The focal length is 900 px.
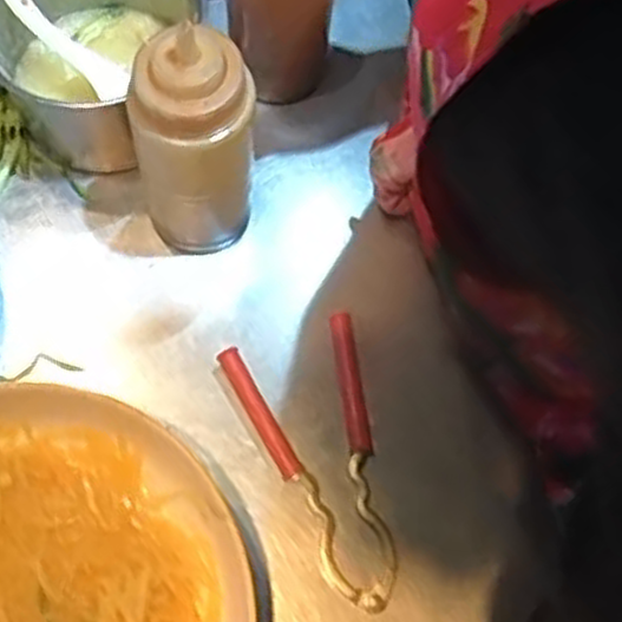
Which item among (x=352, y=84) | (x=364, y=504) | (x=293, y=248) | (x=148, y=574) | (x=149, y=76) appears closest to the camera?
(x=149, y=76)

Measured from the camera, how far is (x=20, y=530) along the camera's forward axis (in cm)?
47.8

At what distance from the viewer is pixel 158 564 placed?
0.48 m

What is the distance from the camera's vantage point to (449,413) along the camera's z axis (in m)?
0.55

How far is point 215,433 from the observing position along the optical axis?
530mm

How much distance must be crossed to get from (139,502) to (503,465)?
0.683ft

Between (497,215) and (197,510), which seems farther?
(197,510)

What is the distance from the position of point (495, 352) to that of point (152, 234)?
8.87 inches

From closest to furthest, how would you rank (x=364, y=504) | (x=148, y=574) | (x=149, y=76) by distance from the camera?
1. (x=149, y=76)
2. (x=148, y=574)
3. (x=364, y=504)

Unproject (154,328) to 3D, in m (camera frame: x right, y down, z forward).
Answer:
(-0.094, 0.010, 0.537)

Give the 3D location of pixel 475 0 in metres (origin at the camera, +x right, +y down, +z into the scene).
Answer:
(0.051, -0.097, 0.278)

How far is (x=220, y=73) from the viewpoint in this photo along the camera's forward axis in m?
0.43

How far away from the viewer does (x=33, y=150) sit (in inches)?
22.93

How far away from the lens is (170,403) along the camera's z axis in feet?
1.78

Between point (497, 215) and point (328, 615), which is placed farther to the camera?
point (328, 615)

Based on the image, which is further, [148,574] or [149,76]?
[148,574]

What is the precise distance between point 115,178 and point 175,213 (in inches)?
2.97

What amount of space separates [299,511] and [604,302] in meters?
0.32

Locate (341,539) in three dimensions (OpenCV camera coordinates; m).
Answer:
(0.016, 0.125, 0.518)

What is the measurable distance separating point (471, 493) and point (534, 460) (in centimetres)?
4.0

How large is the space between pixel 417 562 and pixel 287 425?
102 millimetres

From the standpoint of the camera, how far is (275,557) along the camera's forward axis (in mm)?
516

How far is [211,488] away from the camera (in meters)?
0.46
